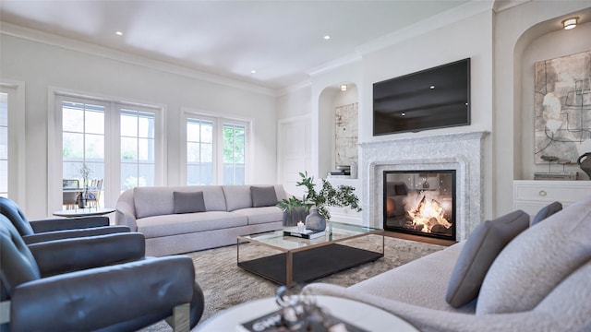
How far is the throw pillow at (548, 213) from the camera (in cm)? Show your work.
Edges: (531, 223), (562, 206)
Actual span ≈ 18.1 cm
Apparent span = sqrt((562 - 531)^2 + (223 - 206)^2) = 35 px
Focal length ≈ 300 px
Depth = focal length * actual span / apparent span = 300 * 18.1 / 35 = 155.1 cm
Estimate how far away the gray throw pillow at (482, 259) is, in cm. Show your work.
Edges: (521, 210), (448, 305)
Actual span ≈ 41.6 cm
Apparent span = sqrt((521 - 448)^2 + (305 - 210)^2) = 120 px
Depth = focal length * actual span / apparent span = 300 * 41.6 / 120 = 104.0 cm
